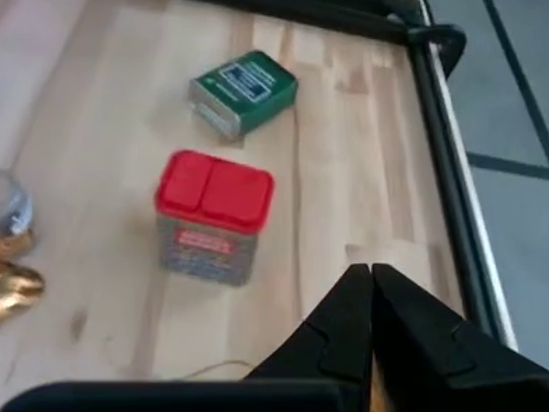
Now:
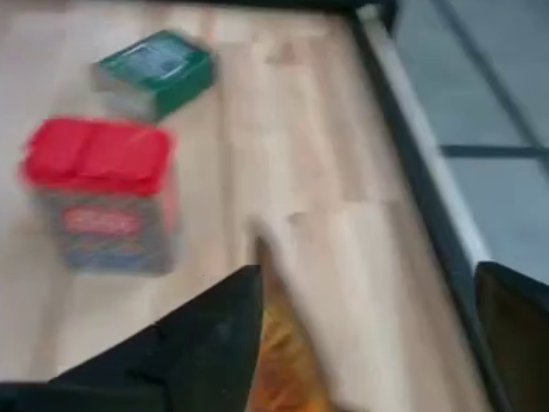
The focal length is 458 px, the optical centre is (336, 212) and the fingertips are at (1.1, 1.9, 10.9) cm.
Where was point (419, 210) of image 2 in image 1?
[454, 254]
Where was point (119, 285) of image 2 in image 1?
[204, 289]
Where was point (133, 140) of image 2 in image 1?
[246, 183]
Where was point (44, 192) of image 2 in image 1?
[167, 216]
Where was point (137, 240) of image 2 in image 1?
[229, 259]
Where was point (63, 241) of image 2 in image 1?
[168, 249]
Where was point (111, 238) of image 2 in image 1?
[208, 254]
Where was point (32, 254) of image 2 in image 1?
[135, 251]
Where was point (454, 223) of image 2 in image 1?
[486, 276]
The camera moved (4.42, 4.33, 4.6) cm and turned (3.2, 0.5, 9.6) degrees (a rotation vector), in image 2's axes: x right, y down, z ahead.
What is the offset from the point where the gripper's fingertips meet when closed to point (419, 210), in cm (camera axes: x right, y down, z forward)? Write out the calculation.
Same point in image 1: (454, 254)
Lens distortion: small
With the camera's turn undone = (454, 254) rotated by (-3.2, -0.5, -9.6) degrees = (458, 260)
Shift in y = 260 − 210 = 50 px
Pixels from centre = 260 − 212 = 48 px
Depth = (focal length × move down − pixels from centre × move ahead) / shift = (458 × 4.33 − 48 × 4.6) / 50 = (1983.14 − 220.8) / 50 = 1762.34 / 50 = 35.2 cm
Right of the camera = (x − centre x) × depth / focal length = (419 − 336) × 35.2 / 458 = 6.4 cm
Down from the camera = (y − centre y) × depth / focal length = (210 − 212) × 35.2 / 458 = -0.2 cm
Offset = (right, down, depth) − fingertips = (6.4, -0.2, 35.2) − (1.1, 1.9, 10.9) = (5.3, -2.1, 24.3) cm
Would the fingertips close on that exact spot? no
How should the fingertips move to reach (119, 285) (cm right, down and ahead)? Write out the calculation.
Same point in image 1: (204, 289)
Lens distortion: small
With the camera's turn undone = (204, 289) rotated by (-3.2, -0.5, -9.6) degrees = (215, 337)
Shift in x = 215 − 119 = 96 px
Pixels from centre = 215 − 336 = -121 px
Depth = (focal length × move right − pixels from centre × move ahead) / shift = (458 × 4.42 − (-121) × 4.6) / 96 = (2024.36 − (-556.6)) / 96 = 2580.96 / 96 = 26.9 cm
Right of the camera ≈ -12.9 cm
Down from the camera ≈ 4.3 cm
Offset = (right, down, depth) − fingertips = (-12.9, 4.3, 26.9) − (1.1, 1.9, 10.9) = (-14.0, 2.4, 16.0) cm
Would the fingertips close on that exact spot? no
